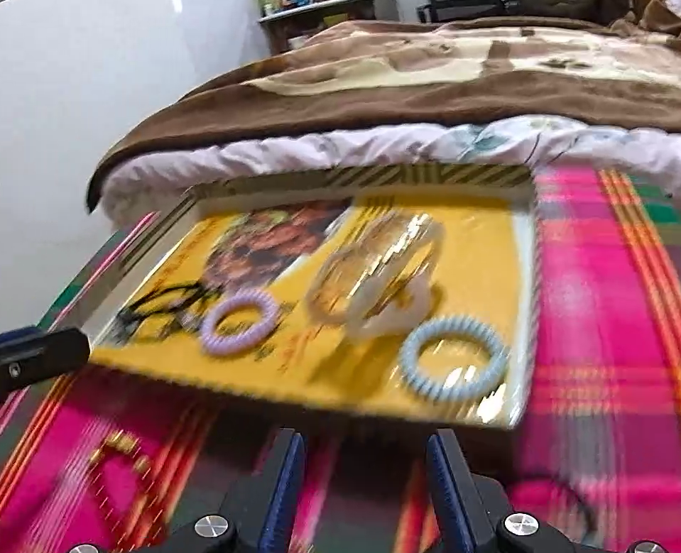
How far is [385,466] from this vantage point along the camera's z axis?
181mm

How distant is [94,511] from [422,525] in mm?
179

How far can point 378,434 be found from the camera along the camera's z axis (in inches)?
6.98

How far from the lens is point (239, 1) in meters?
2.121

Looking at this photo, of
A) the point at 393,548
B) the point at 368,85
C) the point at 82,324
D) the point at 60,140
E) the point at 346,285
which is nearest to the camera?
the point at 393,548

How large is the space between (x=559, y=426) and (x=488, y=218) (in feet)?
0.584

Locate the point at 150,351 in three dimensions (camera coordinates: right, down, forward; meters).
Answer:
(-0.133, 0.049, 0.283)

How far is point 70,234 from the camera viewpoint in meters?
1.341

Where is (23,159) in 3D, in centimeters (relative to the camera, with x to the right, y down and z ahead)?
(-104.2, -42.4, 113.2)

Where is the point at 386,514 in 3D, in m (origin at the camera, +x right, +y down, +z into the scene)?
(0.019, 0.098, 0.162)

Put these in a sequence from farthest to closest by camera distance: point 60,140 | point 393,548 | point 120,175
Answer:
point 60,140 → point 120,175 → point 393,548

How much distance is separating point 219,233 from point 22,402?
0.771 feet

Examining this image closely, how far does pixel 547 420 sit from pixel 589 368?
0.132ft

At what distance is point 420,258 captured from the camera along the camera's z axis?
28.0 centimetres

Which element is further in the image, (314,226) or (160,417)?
(314,226)

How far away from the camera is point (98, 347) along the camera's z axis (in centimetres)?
30.8

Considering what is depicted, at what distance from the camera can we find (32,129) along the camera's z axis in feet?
3.772

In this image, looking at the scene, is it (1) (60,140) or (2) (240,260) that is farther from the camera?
(1) (60,140)

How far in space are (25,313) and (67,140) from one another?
61.6 cm

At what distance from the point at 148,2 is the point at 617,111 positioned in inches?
73.67

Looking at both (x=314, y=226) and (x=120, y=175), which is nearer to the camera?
(x=314, y=226)

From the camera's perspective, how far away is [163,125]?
2.803 ft

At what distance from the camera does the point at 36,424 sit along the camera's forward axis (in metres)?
0.257
